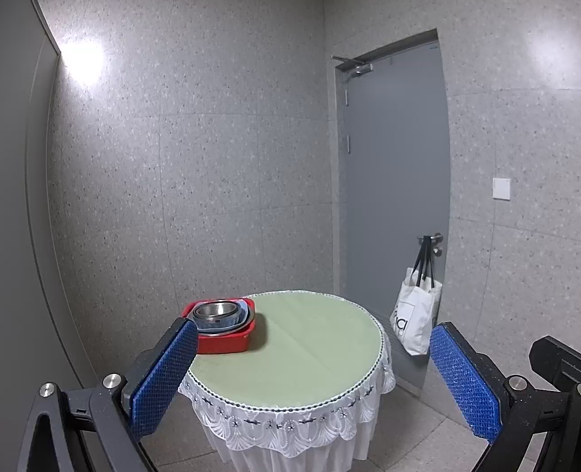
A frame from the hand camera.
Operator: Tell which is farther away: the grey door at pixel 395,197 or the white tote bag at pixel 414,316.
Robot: The grey door
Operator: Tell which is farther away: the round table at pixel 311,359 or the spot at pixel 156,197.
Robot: The spot at pixel 156,197
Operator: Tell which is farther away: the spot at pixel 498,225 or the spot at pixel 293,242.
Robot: The spot at pixel 293,242
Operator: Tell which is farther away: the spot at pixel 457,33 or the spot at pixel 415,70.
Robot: The spot at pixel 415,70
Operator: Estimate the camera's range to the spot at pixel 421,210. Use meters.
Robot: 1.4 metres
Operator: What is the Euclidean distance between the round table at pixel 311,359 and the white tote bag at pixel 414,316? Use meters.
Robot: 1.0 metres
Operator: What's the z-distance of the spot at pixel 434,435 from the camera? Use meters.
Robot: 1.0 metres
